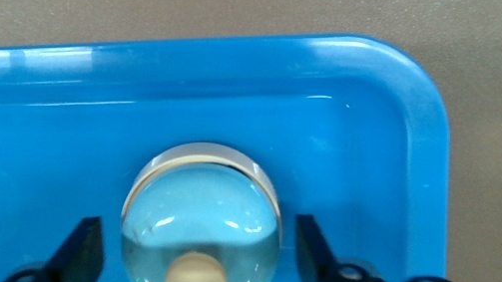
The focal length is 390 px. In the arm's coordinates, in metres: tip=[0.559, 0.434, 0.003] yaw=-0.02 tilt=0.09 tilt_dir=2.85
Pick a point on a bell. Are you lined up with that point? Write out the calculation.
Bell: at (200, 229)
Going straight down, the gripper lands at: (198, 227)
Error right in the picture ≈ 0.006 m
Error up in the picture ≈ 0.017 m
Picture right, in the arm's axes = (cos(yaw), sin(yaw)) = (cos(-0.02), sin(-0.02)) = (1.000, -0.020)
Picture up, in the arm's axes = (-sin(yaw), cos(yaw)) = (0.020, 1.000)
Move = error right × picture right + error up × picture up = 0.006 × (1.000, -0.020) + 0.017 × (0.020, 1.000) = (0.006, 0.017) m
New position = tip + move = (0.559, 0.434) + (0.006, 0.017) = (0.565, 0.451) m
Length of the move = √(0.006² + 0.017²) = 0.018 m
Lined up (within 0.02 m)? 0.018 < 0.02, so yes
